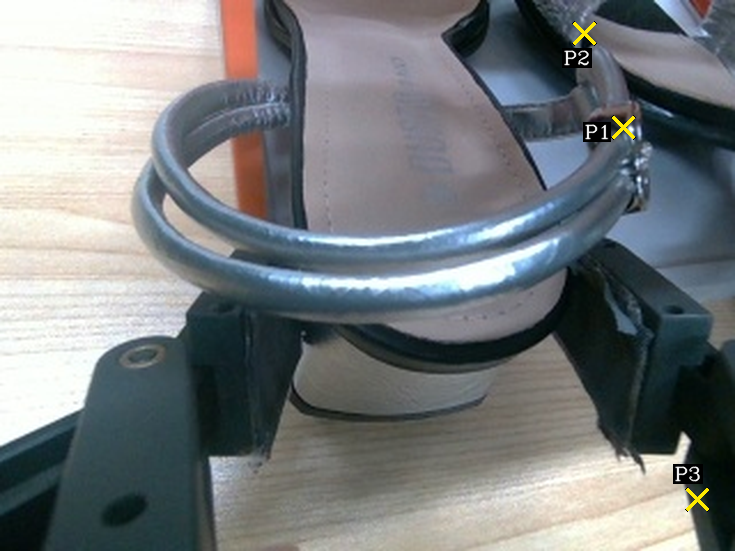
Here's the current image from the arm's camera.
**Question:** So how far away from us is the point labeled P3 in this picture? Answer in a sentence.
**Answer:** From the lens, the point labeled P3 is about 0.067m away.

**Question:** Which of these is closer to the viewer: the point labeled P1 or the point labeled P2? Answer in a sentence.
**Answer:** Of the point labeled P2 and the point labeled P1, the one nearer the lens is the point labeled P1.

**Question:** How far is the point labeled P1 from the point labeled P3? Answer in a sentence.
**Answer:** The estimated distance from the point labeled P3 to the point labeled P1 is 0.061m.

